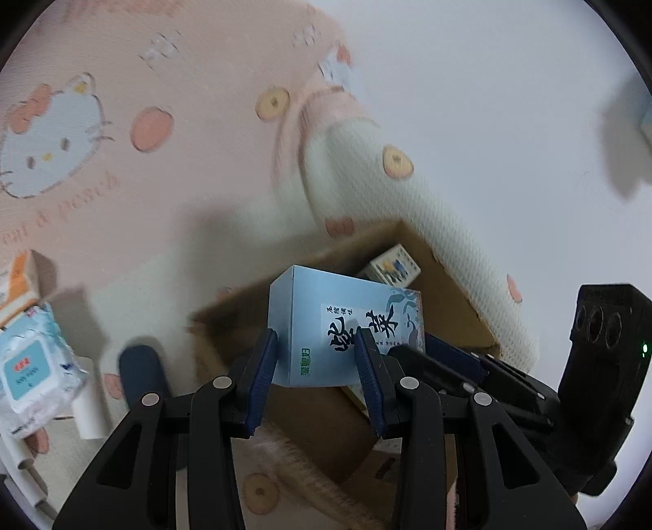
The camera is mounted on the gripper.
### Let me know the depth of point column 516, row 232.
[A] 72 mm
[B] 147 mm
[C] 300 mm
C

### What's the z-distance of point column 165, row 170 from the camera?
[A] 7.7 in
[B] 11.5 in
B

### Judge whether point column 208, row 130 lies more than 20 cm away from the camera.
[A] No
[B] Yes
B

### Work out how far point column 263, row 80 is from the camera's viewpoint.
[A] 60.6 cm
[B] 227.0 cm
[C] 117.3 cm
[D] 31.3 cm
D

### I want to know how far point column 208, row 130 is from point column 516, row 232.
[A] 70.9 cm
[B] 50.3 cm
B

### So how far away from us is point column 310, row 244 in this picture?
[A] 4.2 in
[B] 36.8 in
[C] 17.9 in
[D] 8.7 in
C

